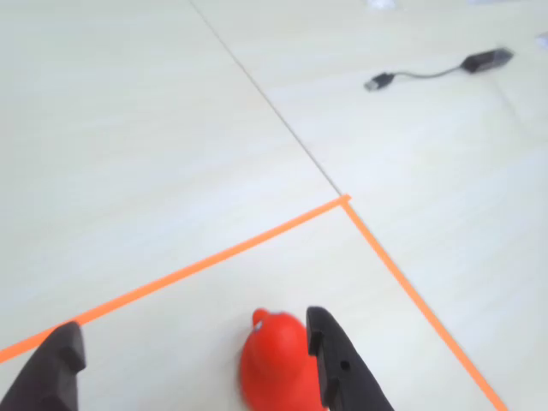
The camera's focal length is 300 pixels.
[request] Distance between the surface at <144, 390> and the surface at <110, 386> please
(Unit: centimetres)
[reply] Roughly 2.0 centimetres.
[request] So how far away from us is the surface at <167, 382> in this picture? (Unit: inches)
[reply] Roughly 7.5 inches from the viewpoint.
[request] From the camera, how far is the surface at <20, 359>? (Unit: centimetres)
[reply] It's about 18.6 centimetres away.
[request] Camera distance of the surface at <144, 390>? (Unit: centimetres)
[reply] Estimated at 18.5 centimetres.
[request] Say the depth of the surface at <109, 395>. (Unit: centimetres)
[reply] I'd estimate 18.0 centimetres.
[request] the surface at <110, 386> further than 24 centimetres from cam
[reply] no
